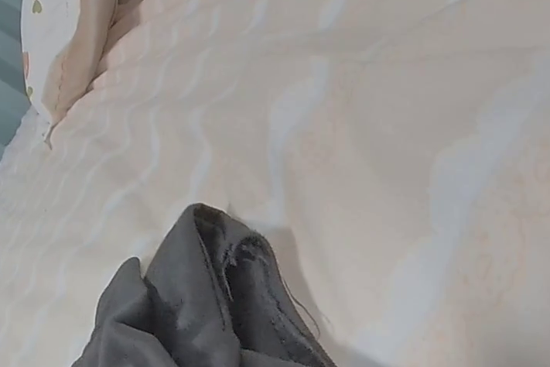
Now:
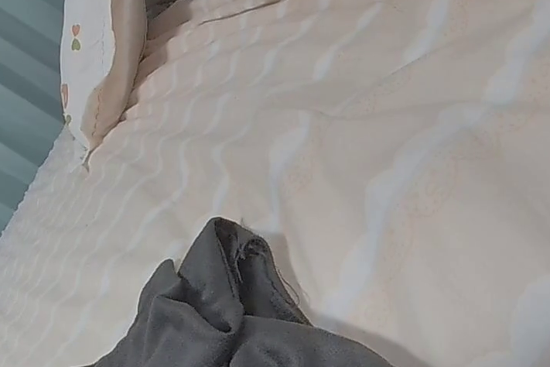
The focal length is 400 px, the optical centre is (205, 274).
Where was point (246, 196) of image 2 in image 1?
[235, 174]
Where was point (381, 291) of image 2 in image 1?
[460, 329]
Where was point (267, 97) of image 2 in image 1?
[260, 48]
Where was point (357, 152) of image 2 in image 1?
[410, 109]
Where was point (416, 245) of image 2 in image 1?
[525, 260]
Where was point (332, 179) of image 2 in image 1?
[369, 149]
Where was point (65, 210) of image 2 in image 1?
[26, 194]
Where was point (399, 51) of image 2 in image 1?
out of view
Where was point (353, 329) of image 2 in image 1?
out of view
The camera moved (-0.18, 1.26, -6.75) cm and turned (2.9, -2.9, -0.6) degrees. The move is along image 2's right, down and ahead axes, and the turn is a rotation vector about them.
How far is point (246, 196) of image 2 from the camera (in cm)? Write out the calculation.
In image 1: (235, 174)
Lens distortion: small
With the camera's turn undone = (235, 174) rotated by (-2.9, 2.9, 0.6) degrees = (256, 195)
Shift in x = 256 - 246 = 10 px
Pixels from centre = 256 - 205 = 51 px
Depth = (focal length * move right - pixels from centre * move ahead) / shift = (400 * (-0.18) - 51 * (-6.75)) / 10 = (-72 - (-344.25)) / 10 = 272.25 / 10 = 27.2 cm
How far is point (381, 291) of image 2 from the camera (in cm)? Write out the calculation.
In image 1: (460, 329)
Lens distortion: too large to triangulate
Depth ≈ 15.6 cm
